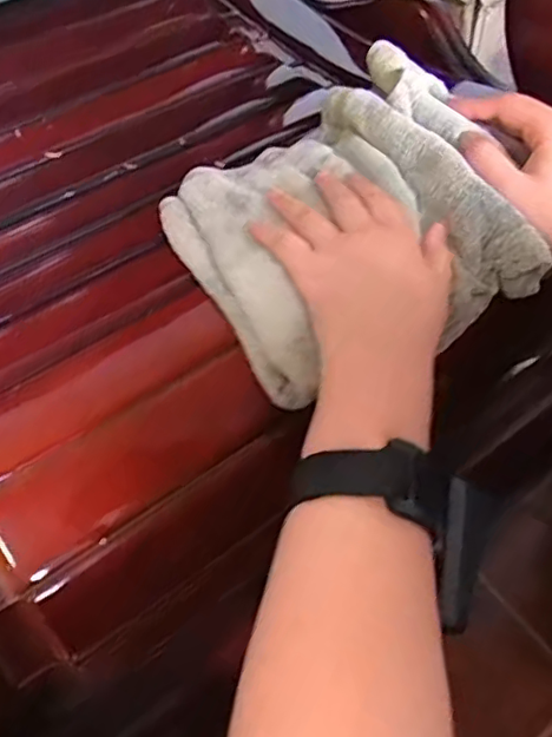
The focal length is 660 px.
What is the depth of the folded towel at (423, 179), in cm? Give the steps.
Opposite edges: (209, 298), (476, 126)
Real span ≈ 19.9 cm
Span in pixels = sqrt((476 - 209)^2 + (298 - 126)^2) = 318 px
Depth = focal length * real span / span in pixels = 660 * 19.9 / 318 = 41.3 cm
